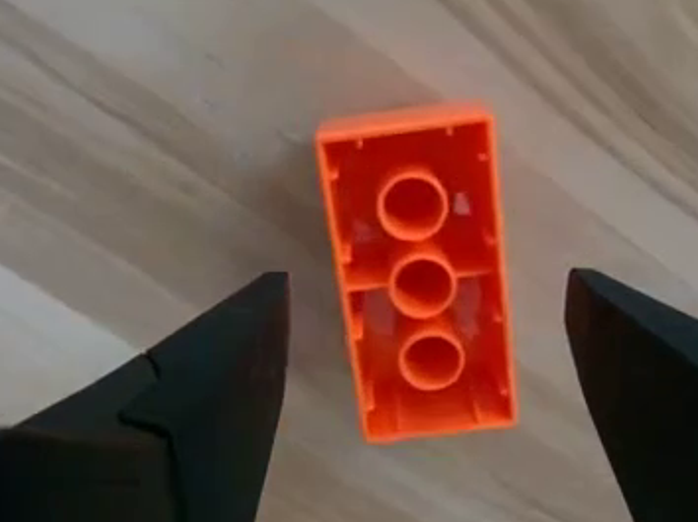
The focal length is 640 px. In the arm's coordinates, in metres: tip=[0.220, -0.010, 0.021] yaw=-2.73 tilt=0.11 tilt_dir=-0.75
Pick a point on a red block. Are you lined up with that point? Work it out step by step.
Red block: pixel (417, 274)
Where the gripper would land: (431, 266)
Gap right in the image ~ -0.003 m
Gap up in the image ~ -0.003 m
Image right, in the arm's axes = (cos(yaw), sin(yaw)) = (cos(-2.73), sin(-2.73)) = (-0.916, -0.400)
Image up, in the arm's axes = (-sin(yaw), cos(yaw)) = (0.400, -0.916)
Move = gap right * image right + gap up * image up = -0.003 * (-0.916, -0.400) + (-0.003) * (0.400, -0.916) = (0.002, 0.004) m
Goal = tip + move = (0.220, -0.010) + (0.002, 0.004) = (0.222, -0.006) m
Length of the move = sqrt(0.002**2 + 0.004**2) = 0.004 m
Lined up (within 0.02 m)? 0.004 < 0.02, so yes
